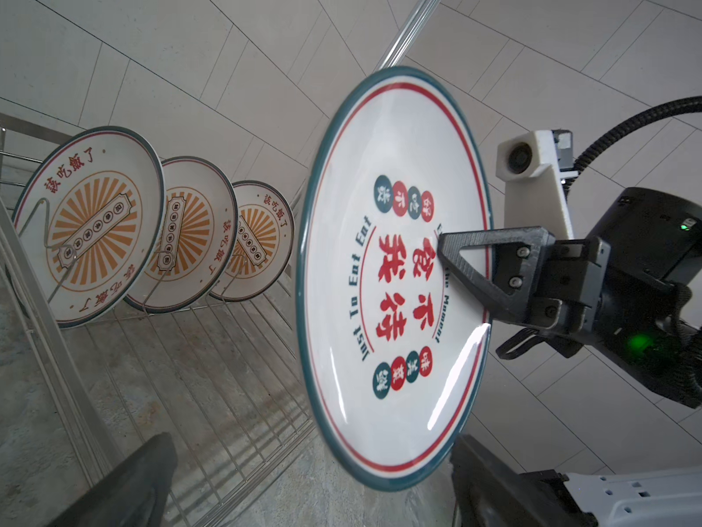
Please tell me the depth of the point at (x=493, y=297) as seen from the camera. Round it. Reply in plain English. The camera depth at the point at (x=493, y=297) is 9 inches.
What distance separates the point at (x=632, y=404) from the camera? Round it. Reply in plain English. The distance between the lens and the point at (x=632, y=404) is 24 inches.
Q: distance between the point at (x=447, y=375) and the point at (x=302, y=330)? Round it. Reply in plain English. A straight line from the point at (x=447, y=375) to the point at (x=302, y=330) would be 6 inches long.
